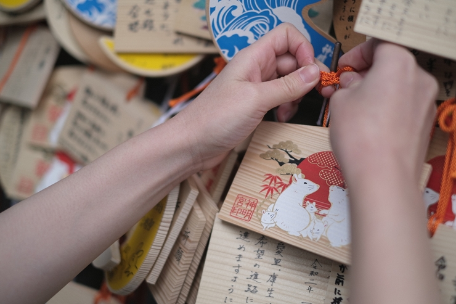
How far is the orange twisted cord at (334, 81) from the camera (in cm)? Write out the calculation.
Edge pixels: (350, 66), (320, 124)
Physical size ≈ 5.0 cm
Size in pixels = √((350 − 320)² + (124 − 66)²) = 65 px
Focal length ≈ 670 px
Depth = focal length × physical size ÷ size in pixels = 670 × 5.0 ÷ 65 = 51.5 cm
